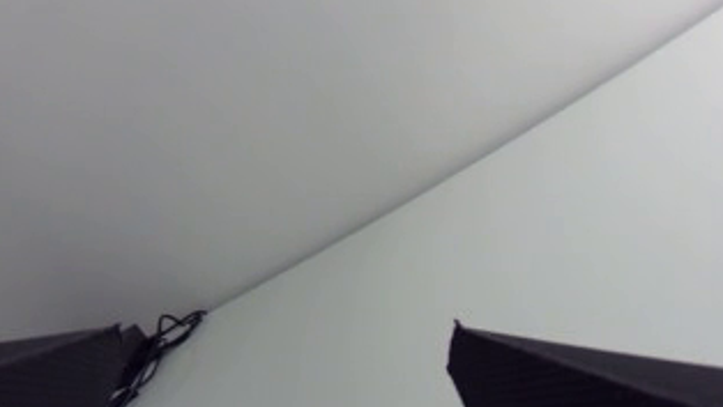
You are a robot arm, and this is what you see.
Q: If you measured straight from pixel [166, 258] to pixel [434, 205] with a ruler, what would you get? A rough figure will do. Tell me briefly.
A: Pixel [434, 205] lies at a distance from pixel [166, 258] of about 45 centimetres.
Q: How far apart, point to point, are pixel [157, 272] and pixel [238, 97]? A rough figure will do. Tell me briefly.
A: A straight line from pixel [157, 272] to pixel [238, 97] would be 33 centimetres long.
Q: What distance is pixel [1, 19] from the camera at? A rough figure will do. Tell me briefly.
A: From where the picture was taken, pixel [1, 19] is about 68 centimetres away.
